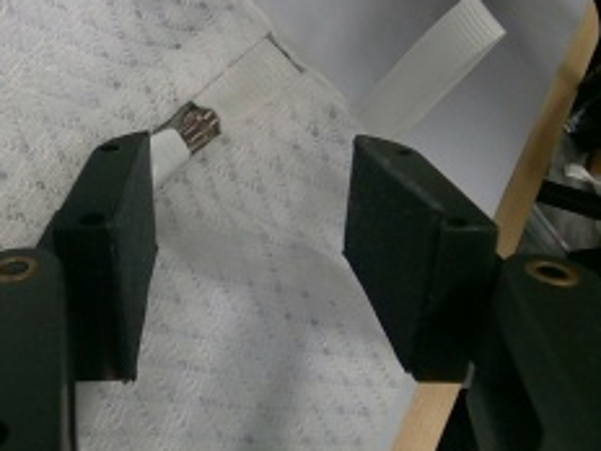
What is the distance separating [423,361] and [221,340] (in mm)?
45

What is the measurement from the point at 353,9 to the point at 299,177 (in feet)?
0.22

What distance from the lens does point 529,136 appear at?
0.23 metres

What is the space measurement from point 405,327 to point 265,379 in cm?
4.5

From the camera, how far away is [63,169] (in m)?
0.10

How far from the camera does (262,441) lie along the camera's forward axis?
118 mm

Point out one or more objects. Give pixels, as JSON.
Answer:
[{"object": "white ribbed strap", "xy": [431, 66]}]

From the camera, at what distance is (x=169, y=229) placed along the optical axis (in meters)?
0.12

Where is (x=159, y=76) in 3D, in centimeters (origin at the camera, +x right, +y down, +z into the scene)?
(-3.1, -3.2, 11.8)

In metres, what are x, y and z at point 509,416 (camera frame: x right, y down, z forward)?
(0.025, 0.024, 0.076)

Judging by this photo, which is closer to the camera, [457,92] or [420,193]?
[420,193]

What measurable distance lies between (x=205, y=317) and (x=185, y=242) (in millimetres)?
16

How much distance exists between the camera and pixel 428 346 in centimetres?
8.5

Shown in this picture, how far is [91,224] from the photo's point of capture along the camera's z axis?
0.07 meters

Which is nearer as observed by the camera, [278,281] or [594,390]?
[594,390]

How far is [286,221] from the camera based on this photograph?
13.0 centimetres

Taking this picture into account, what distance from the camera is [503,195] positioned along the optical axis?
214 millimetres

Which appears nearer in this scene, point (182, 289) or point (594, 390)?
point (594, 390)
